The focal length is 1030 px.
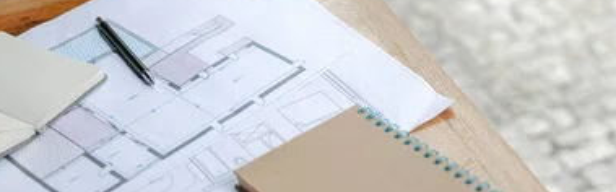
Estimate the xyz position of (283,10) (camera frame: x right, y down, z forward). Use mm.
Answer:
(-24, -82, 993)

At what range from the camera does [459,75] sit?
1769mm

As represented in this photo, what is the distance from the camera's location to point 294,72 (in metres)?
0.91

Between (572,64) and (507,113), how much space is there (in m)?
0.19

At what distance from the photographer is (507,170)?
0.82 m

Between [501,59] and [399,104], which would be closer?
[399,104]

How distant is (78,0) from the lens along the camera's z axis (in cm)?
103

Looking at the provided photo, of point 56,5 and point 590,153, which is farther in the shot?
point 590,153

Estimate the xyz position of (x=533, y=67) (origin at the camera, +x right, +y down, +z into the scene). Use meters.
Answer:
(0.39, -0.05, 1.79)

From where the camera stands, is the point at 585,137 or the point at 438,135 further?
the point at 585,137

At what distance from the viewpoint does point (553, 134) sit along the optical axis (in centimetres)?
166

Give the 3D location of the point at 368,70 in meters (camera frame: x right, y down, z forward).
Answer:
(0.05, -0.02, 0.91)

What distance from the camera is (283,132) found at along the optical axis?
33.1 inches

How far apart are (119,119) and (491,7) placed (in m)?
1.20

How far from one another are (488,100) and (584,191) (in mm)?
239

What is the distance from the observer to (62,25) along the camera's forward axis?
0.98 m

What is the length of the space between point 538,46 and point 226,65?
3.40 ft

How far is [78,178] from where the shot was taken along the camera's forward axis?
0.81m

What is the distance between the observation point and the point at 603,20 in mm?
1888

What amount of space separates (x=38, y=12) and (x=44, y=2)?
0.06 ft

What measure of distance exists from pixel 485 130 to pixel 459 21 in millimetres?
1058

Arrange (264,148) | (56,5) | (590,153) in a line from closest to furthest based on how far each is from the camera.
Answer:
(264,148)
(56,5)
(590,153)

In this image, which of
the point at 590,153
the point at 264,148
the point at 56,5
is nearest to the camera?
the point at 264,148
